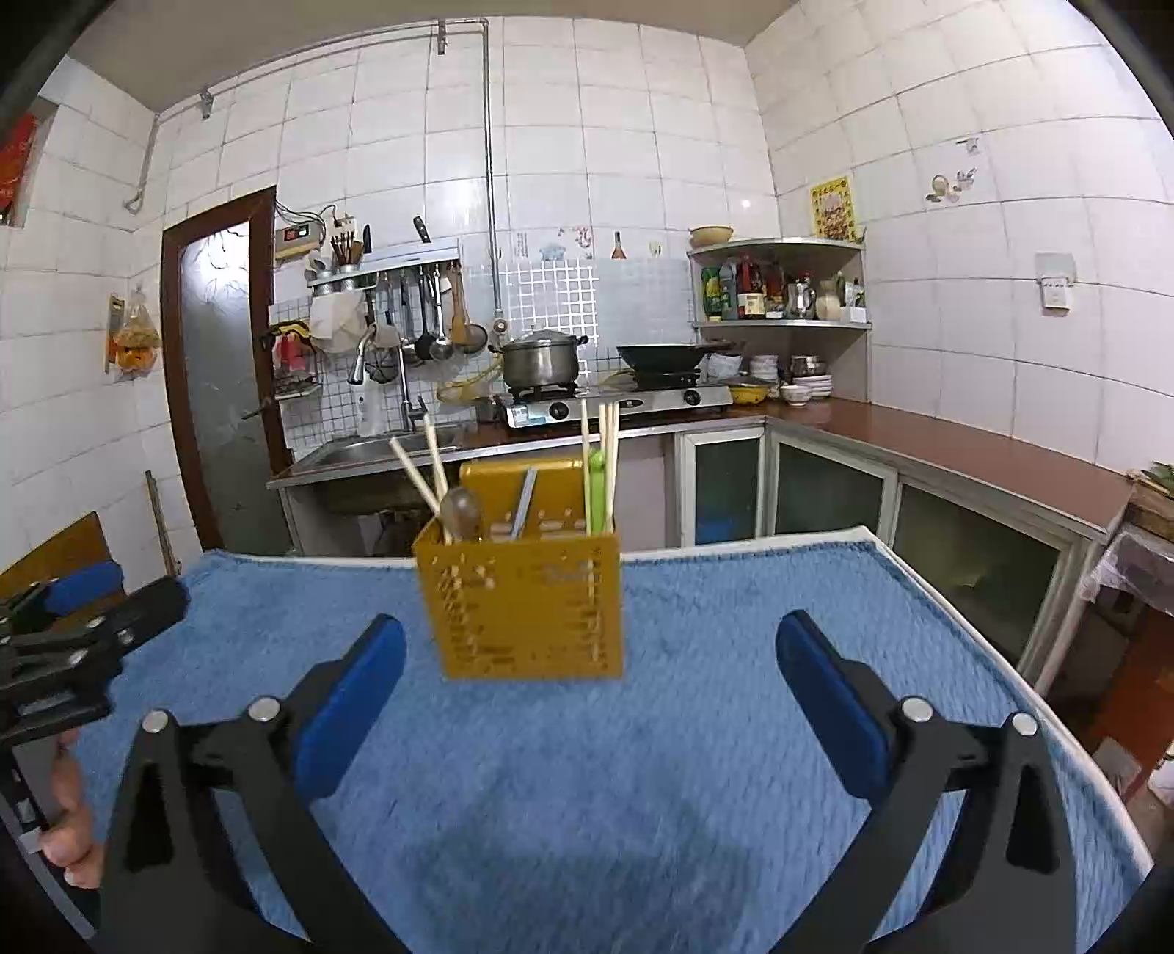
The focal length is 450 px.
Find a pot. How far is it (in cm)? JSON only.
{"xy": [544, 359], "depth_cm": 133.0}
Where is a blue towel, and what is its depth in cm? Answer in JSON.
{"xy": [670, 806], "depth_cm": 22.1}
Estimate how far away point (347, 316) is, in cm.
135.2
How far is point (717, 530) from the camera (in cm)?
144.4
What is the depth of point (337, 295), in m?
1.328
